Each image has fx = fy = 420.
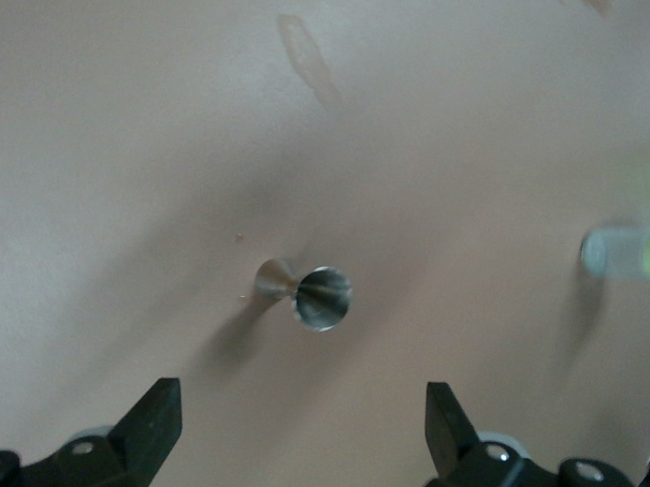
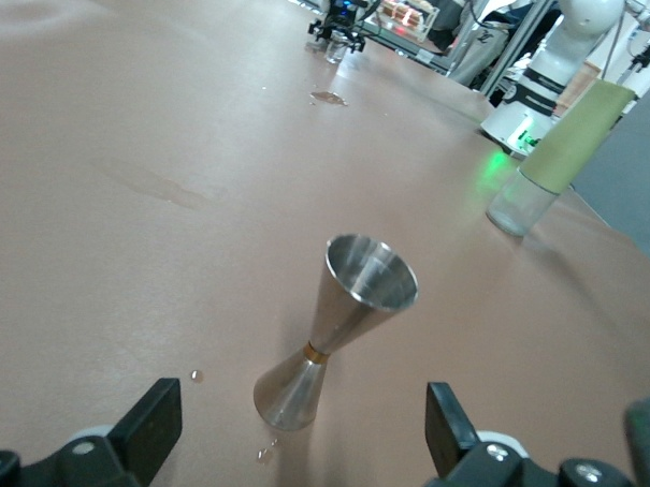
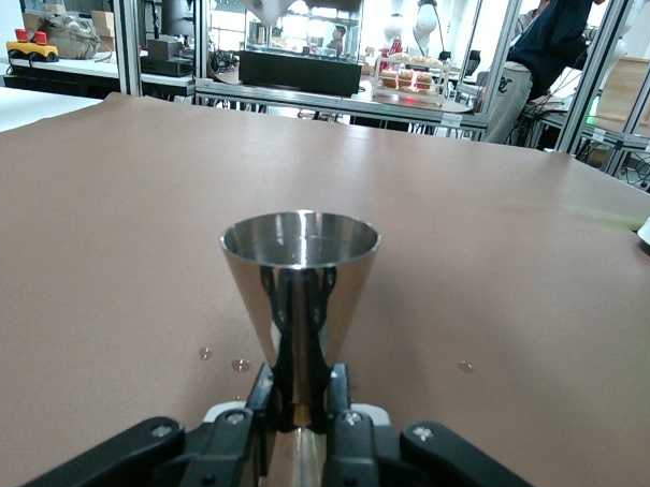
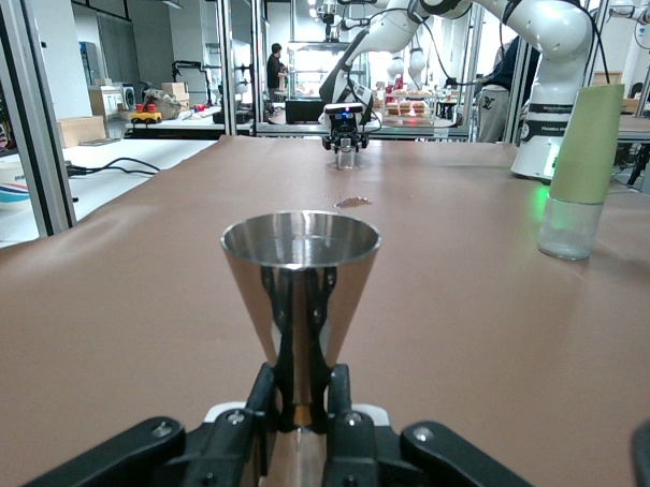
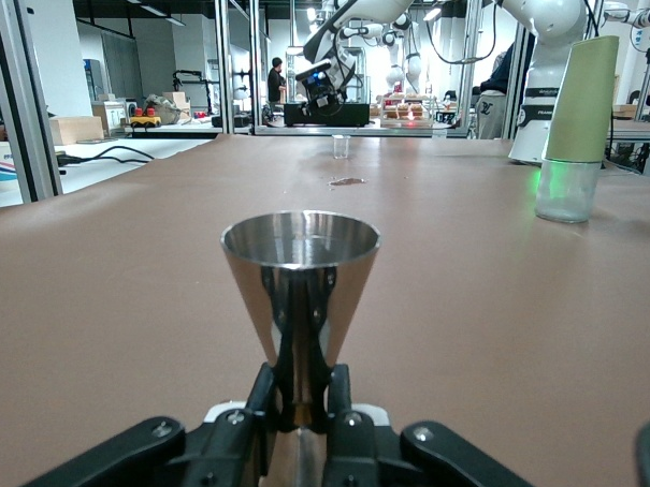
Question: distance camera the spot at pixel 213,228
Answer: Approximately 53.4 centimetres.

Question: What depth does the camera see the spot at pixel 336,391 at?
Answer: Approximately 13.8 centimetres.

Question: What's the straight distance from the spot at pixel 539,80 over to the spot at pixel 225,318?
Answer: Approximately 104.3 centimetres.

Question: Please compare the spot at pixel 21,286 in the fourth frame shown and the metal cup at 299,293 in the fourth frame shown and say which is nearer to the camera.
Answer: The metal cup at 299,293 in the fourth frame shown.

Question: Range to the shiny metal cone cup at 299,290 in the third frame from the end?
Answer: Approximately 10.8 centimetres.

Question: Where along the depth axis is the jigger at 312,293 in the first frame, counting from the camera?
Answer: Approximately 32.3 centimetres.

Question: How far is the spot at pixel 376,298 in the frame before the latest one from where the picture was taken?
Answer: Approximately 47.9 centimetres.

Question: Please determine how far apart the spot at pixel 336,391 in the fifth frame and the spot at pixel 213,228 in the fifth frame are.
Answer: Approximately 42.8 centimetres.

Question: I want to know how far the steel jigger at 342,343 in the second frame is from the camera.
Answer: Approximately 21.2 centimetres.

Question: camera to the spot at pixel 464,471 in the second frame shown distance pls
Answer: Approximately 9.5 centimetres.

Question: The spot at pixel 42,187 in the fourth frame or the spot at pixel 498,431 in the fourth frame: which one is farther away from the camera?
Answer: The spot at pixel 42,187 in the fourth frame.

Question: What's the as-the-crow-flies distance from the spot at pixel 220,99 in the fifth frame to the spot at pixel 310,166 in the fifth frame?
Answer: Approximately 86.9 centimetres.

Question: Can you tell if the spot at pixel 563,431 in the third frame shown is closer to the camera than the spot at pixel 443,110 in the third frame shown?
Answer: Yep.

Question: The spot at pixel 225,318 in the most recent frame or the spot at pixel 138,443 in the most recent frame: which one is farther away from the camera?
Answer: The spot at pixel 225,318 in the most recent frame.

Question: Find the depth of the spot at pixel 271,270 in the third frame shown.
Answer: Approximately 10.7 centimetres.

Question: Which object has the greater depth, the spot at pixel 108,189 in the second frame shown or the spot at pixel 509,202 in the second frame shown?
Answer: The spot at pixel 509,202 in the second frame shown.

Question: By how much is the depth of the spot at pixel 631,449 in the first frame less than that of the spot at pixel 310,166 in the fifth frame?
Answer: 32.9 centimetres.

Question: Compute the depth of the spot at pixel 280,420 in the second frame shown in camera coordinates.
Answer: Approximately 24.5 centimetres.

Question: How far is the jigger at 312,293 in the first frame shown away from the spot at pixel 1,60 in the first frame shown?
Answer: Approximately 29.9 centimetres.

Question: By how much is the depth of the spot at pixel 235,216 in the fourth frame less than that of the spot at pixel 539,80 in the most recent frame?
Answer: 26.7 centimetres.

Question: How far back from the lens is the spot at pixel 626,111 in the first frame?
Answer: Approximately 67.8 centimetres.

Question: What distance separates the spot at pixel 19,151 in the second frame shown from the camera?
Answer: Approximately 33.2 centimetres.

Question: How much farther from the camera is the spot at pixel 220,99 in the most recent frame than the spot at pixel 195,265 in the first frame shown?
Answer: 131.9 centimetres.

